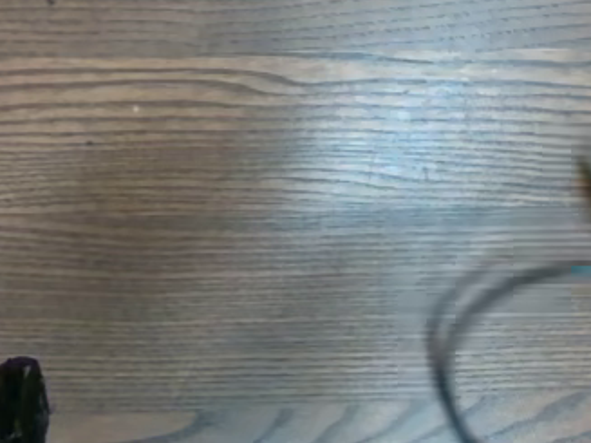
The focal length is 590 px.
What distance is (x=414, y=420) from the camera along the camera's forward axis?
0.920 ft

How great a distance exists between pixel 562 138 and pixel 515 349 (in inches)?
4.06

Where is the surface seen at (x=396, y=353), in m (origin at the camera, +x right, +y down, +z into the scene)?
(0.048, 0.062, 0.277)

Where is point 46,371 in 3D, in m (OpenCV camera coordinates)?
(-0.113, 0.068, 0.280)

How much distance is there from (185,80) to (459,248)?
148 mm

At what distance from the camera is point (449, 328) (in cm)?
27.6

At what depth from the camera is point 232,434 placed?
0.28 m

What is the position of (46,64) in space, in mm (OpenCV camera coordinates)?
(-111, -70, 267)

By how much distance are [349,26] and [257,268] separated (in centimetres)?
11.9

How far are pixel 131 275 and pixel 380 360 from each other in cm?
12.1

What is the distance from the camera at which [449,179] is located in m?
0.27

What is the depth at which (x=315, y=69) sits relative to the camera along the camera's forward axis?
265mm

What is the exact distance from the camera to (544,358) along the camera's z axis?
27.7cm

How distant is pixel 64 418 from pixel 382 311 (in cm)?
15.4

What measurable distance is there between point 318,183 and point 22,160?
133mm

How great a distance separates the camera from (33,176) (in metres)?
0.27

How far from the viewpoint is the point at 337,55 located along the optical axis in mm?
264

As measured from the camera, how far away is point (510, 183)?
0.882 feet
